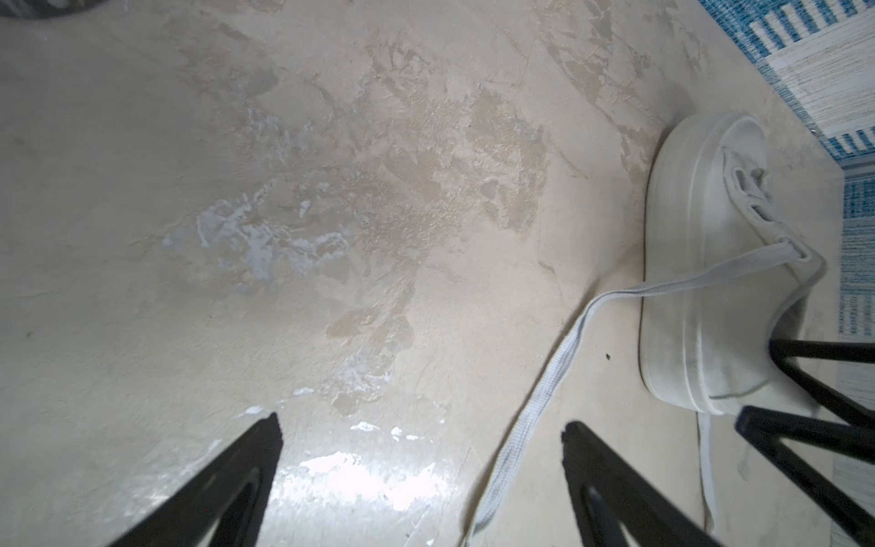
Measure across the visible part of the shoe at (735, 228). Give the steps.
True span ~ 23.3 cm
Endpoints: (727, 413), (741, 112)
Span in pixels = sqrt((741 - 727)**2 + (413 - 112)**2) = 301 px
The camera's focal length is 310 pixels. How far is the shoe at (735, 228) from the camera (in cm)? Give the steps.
Depth = focal length * true span / span in pixels = 310 * 23.3 / 301 = 24.0 cm
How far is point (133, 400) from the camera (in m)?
0.125
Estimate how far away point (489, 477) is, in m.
0.198
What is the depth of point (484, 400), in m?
0.198
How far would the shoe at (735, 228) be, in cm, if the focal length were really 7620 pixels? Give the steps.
Depth = focal length * true span / span in pixels = 7620 * 23.3 / 301 = 589.9 cm
